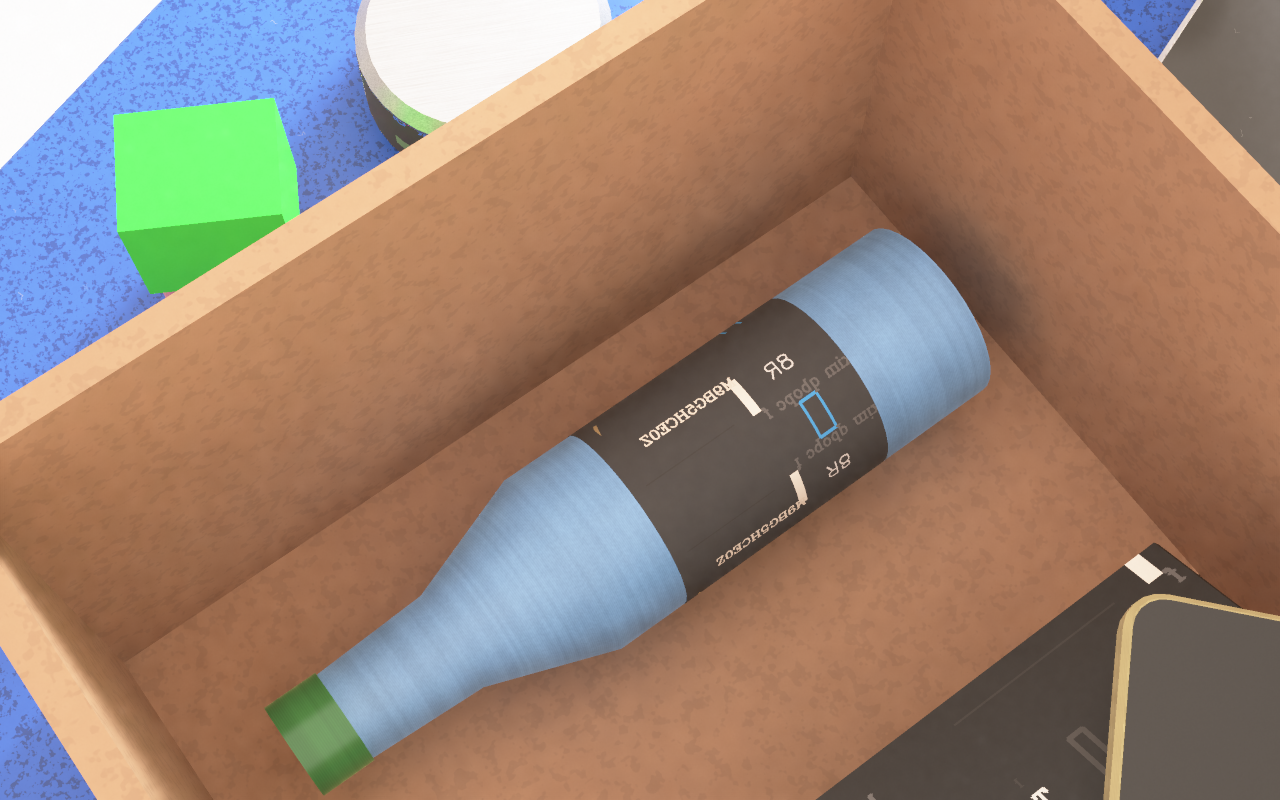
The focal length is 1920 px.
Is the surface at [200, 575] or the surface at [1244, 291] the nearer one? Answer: the surface at [1244, 291]
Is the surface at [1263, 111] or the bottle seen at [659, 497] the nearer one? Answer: the bottle seen at [659, 497]
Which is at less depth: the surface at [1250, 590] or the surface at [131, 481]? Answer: the surface at [131, 481]
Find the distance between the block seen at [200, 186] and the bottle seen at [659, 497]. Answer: 16.0 cm
